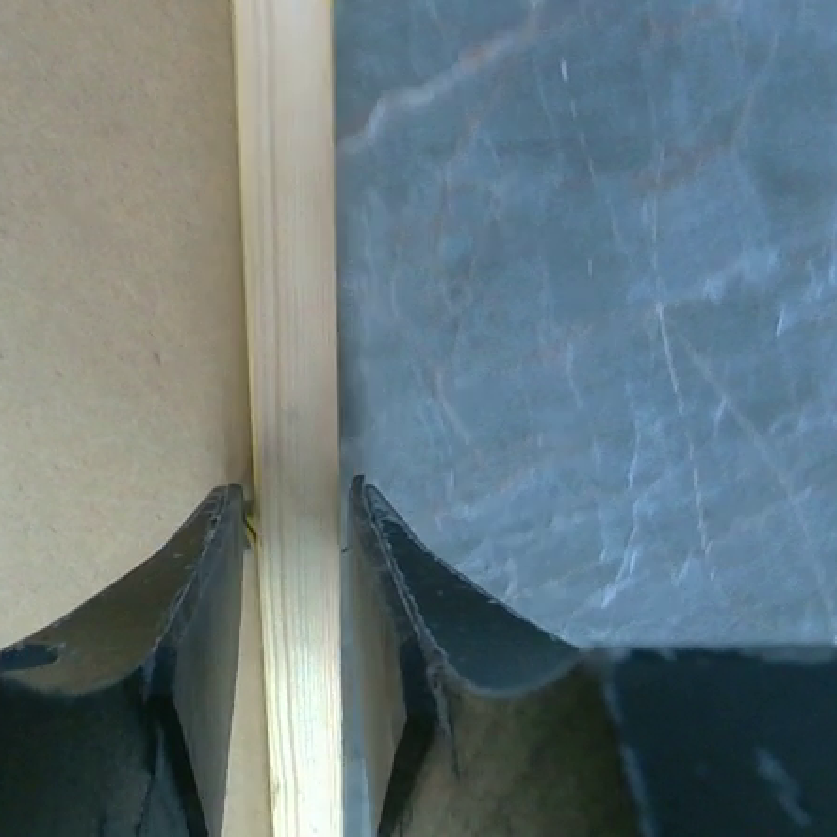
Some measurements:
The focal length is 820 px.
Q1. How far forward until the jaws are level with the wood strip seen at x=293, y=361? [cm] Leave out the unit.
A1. 2.4

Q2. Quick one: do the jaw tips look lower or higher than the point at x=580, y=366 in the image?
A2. lower

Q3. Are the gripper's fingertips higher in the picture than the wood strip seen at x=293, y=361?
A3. no

